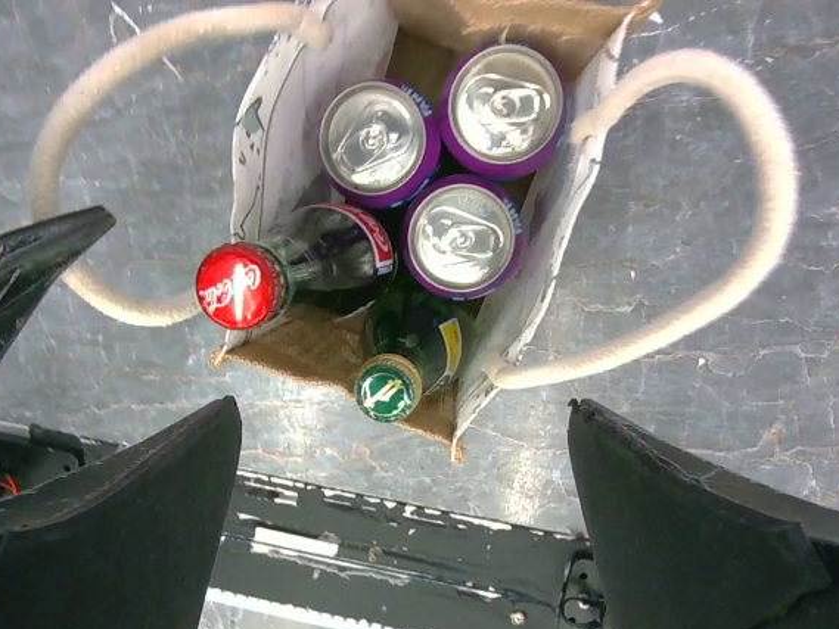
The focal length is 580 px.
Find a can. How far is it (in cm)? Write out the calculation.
Pixel: (378, 131)
Opposite edges: (379, 81), (379, 208)
Span in pixels = 208 - 81 = 127 px
Actual span: about 6.1 cm
Distance = focal length * actual span / span in pixels = 580 * 6.1 / 127 = 27.9 cm
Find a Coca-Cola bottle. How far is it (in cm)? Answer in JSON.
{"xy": [326, 257], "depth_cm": 23.6}
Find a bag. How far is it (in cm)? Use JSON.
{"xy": [407, 40], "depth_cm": 36.4}
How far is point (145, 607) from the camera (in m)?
0.10
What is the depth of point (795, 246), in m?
0.38
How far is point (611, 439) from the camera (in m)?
0.12
